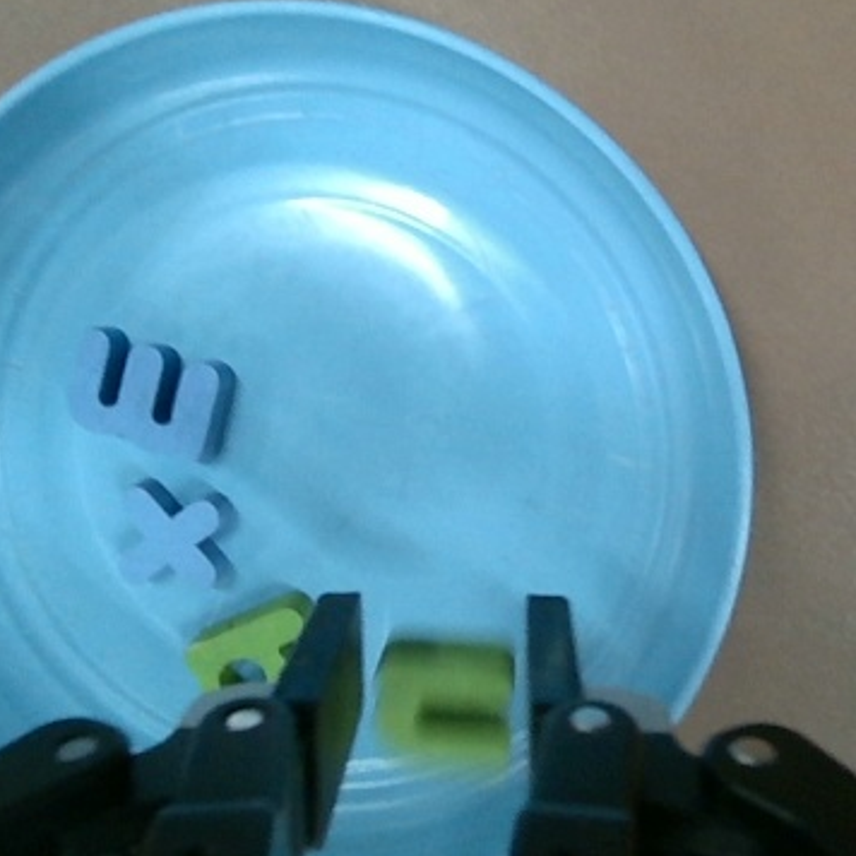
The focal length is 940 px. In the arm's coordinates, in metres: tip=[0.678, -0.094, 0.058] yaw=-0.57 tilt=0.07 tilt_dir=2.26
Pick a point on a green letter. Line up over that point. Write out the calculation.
Green letter: at (448, 698)
Going straight down, the gripper lands at: (439, 682)
Error right in the image ≈ 0.002 m
Error up in the image ≈ 0.000 m
Image right, in the arm's axes = (cos(yaw), sin(yaw)) = (cos(-0.57), sin(-0.57)) = (0.842, -0.540)
Image up, in the arm's axes = (-sin(yaw), cos(yaw)) = (0.540, 0.842)
Move = error right × image right + error up × image up = 0.002 × (0.842, -0.540) + 0.000 × (0.540, 0.842) = (0.002, -0.001) m
Target = tip + move = (0.678, -0.094) + (0.002, -0.001) = (0.680, -0.095) m
Length of the move = √(0.002² + (-0.001)²) = 0.002 m
Lined up before moving (within 0.02 m)? 0.002 < 0.02, so yes
